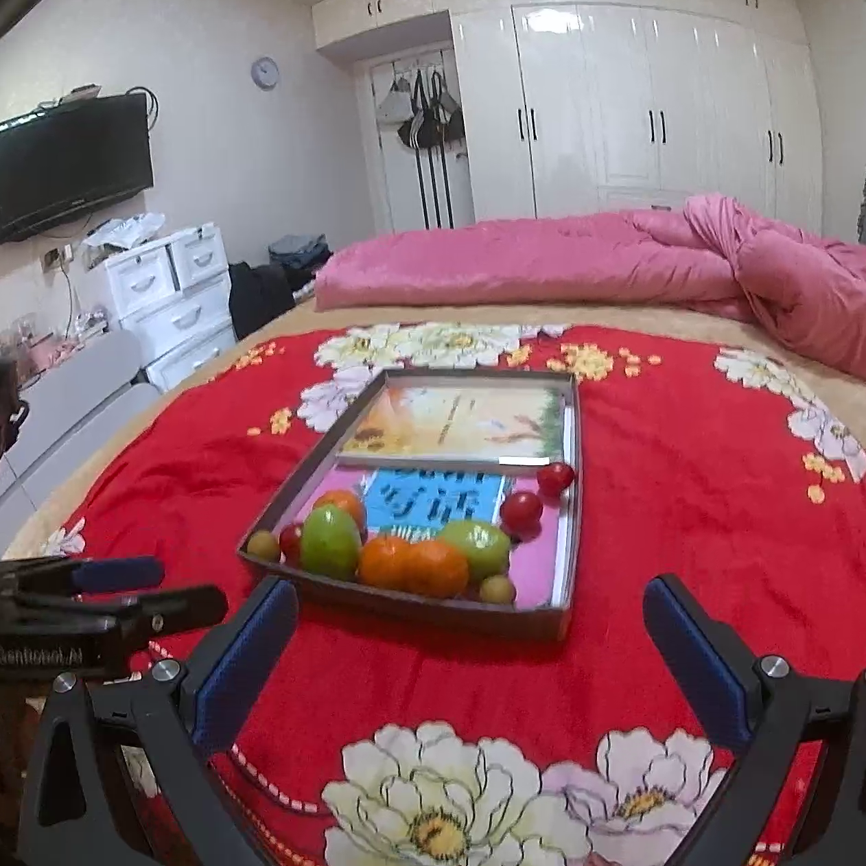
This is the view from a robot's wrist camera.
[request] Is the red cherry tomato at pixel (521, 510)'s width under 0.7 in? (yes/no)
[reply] no
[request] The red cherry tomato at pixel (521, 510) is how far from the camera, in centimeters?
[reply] around 29.5 cm
